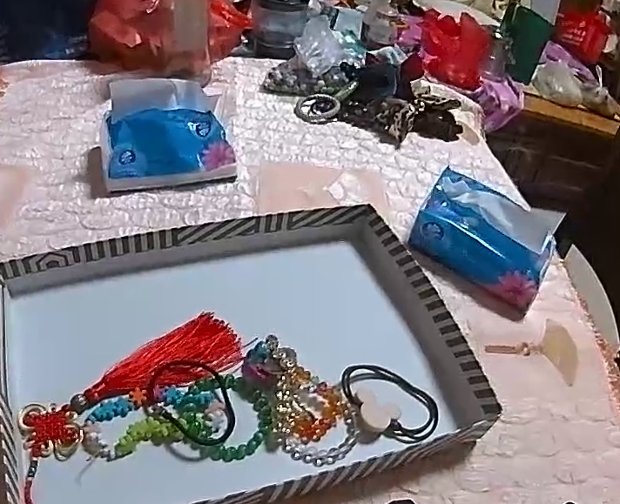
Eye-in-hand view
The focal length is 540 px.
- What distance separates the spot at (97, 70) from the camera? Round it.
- ~72 centimeters
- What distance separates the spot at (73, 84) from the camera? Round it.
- ~69 centimeters
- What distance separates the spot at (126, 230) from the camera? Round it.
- ~47 centimeters
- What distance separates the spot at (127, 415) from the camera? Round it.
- ~33 centimeters
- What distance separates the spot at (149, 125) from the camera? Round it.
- ~51 centimeters
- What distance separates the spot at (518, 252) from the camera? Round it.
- ~47 centimeters
